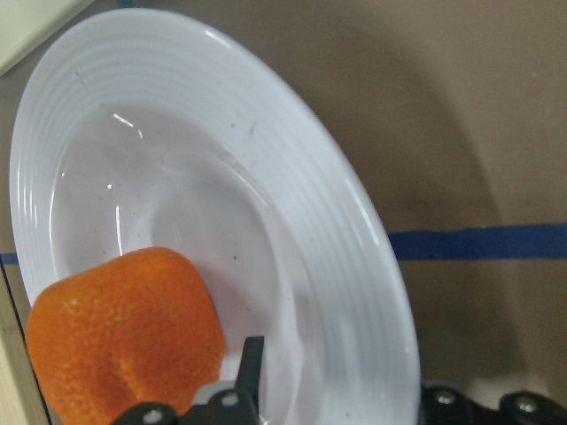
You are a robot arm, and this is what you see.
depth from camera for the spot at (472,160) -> about 11.5 cm
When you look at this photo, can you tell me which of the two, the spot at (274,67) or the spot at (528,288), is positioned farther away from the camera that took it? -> the spot at (274,67)
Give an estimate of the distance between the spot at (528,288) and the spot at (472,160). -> about 3.9 cm
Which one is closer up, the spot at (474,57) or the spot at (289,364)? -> the spot at (474,57)
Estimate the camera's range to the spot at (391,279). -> about 10.2 cm
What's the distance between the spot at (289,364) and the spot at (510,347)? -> about 7.9 cm
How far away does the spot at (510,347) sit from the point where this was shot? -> about 12.1 cm
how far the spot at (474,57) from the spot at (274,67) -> about 6.6 cm
